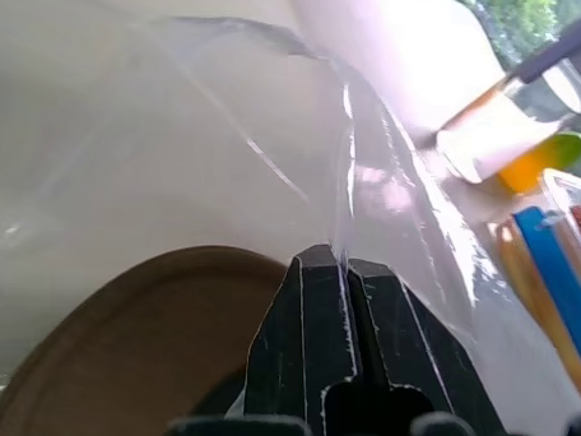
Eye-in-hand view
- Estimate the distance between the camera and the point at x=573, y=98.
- 35.3 cm.
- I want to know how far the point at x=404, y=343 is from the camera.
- The point at x=404, y=343 sits about 6.9 cm away.
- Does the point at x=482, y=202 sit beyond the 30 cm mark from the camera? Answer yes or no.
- yes
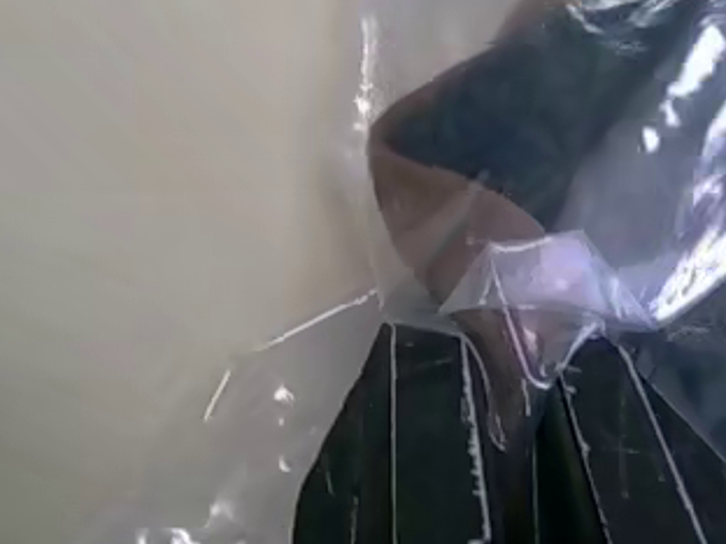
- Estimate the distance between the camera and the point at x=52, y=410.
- 10.6 cm.
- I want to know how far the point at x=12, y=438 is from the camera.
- The point at x=12, y=438 sits about 10.5 cm away.
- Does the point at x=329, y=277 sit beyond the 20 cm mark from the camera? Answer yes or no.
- no
